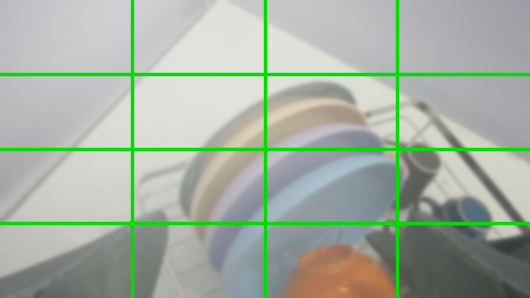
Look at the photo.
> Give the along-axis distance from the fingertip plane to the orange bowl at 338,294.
The forward offset of the orange bowl at 338,294 from the gripper's fingertips along the gripper's axis is 7.4 cm.
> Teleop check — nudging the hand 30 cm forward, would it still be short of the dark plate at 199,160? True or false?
false
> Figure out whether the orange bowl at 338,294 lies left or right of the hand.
Relative to the gripper, the orange bowl at 338,294 is on the right.
